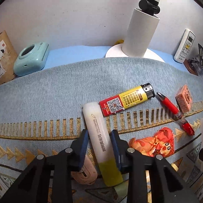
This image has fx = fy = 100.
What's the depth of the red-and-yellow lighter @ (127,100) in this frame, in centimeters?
12.6 cm or so.

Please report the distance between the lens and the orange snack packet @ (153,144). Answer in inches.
It's roughly 4.4 in from the lens.

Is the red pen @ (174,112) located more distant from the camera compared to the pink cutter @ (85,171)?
yep

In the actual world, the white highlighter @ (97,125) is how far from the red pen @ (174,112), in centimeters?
Around 13.0 cm, point to point.

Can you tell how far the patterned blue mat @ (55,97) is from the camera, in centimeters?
About 14.2 cm from the camera.

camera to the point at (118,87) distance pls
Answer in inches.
Maybe 5.6 in.

